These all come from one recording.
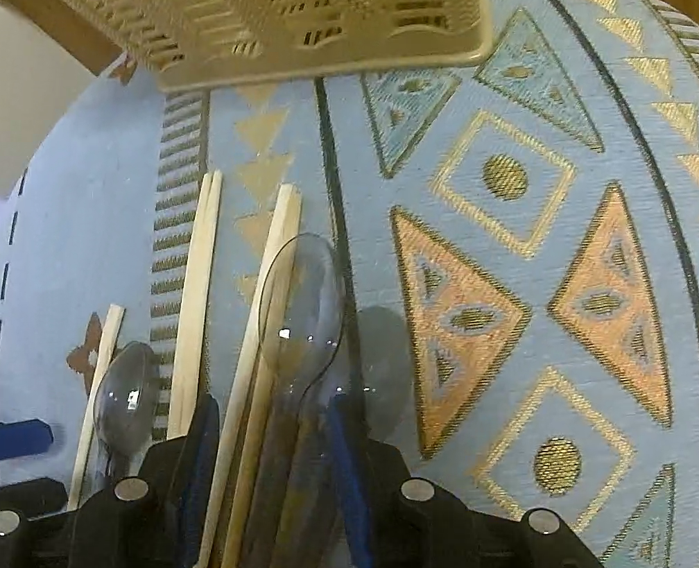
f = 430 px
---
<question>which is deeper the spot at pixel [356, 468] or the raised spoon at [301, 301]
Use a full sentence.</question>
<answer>Of the spot at pixel [356, 468] and the raised spoon at [301, 301], the camera is farther from the raised spoon at [301, 301].</answer>
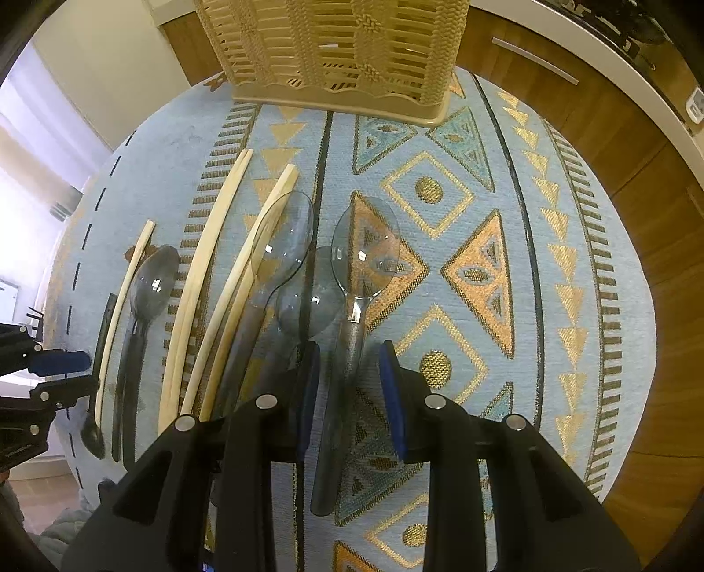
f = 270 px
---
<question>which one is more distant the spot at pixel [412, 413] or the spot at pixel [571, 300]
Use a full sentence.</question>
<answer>When the spot at pixel [412, 413] and the spot at pixel [571, 300] are compared by camera distance, the farther is the spot at pixel [571, 300].</answer>
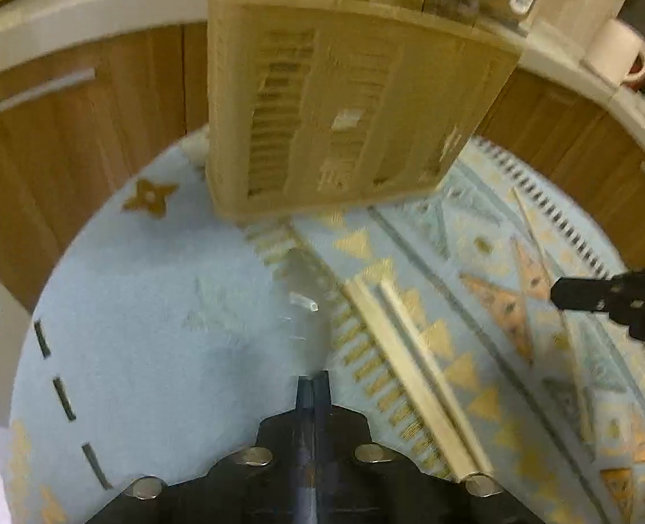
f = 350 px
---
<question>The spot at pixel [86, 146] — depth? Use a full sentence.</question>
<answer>Judging by eye, the spot at pixel [86, 146] is 372 millimetres from the camera.</answer>
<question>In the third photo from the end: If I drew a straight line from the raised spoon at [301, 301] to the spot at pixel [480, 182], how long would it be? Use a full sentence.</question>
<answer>In the real scene, the raised spoon at [301, 301] and the spot at pixel [480, 182] are separated by 83 millimetres, point to point.</answer>
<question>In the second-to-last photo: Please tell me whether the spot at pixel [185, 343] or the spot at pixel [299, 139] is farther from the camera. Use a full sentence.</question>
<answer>Ranking the spot at pixel [185, 343] and the spot at pixel [299, 139] by depth, the farther comes out as the spot at pixel [299, 139].</answer>
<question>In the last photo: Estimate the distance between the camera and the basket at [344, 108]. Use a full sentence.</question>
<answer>The distance between the lens and the basket at [344, 108] is 185 millimetres.</answer>
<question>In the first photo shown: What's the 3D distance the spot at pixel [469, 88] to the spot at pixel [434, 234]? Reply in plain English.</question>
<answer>Straight-line distance, the spot at pixel [469, 88] to the spot at pixel [434, 234]: 71 millimetres.</answer>
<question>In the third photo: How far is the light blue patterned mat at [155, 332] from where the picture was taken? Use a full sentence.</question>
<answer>The z-distance from the camera to the light blue patterned mat at [155, 332] is 178 millimetres.</answer>
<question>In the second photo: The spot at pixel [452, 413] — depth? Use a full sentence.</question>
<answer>The estimated depth of the spot at pixel [452, 413] from the camera is 73 millimetres.</answer>
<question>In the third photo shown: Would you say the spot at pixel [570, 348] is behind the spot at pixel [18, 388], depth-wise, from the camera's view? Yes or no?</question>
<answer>yes</answer>
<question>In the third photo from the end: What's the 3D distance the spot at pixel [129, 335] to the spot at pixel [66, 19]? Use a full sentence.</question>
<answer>In the real scene, the spot at pixel [129, 335] and the spot at pixel [66, 19] are separated by 550 millimetres, point to point.</answer>
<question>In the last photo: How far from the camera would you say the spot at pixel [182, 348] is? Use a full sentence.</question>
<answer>The spot at pixel [182, 348] has a depth from the camera of 177 millimetres.</answer>
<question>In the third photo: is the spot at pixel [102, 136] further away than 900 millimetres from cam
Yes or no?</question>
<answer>no</answer>
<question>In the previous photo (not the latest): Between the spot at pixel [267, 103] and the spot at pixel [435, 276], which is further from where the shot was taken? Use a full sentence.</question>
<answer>Of the spot at pixel [435, 276] and the spot at pixel [267, 103], the more remote from the camera is the spot at pixel [267, 103].</answer>
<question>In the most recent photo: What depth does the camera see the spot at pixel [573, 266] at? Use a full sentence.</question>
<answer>Relative to the camera, the spot at pixel [573, 266] sits at a depth of 297 millimetres.</answer>
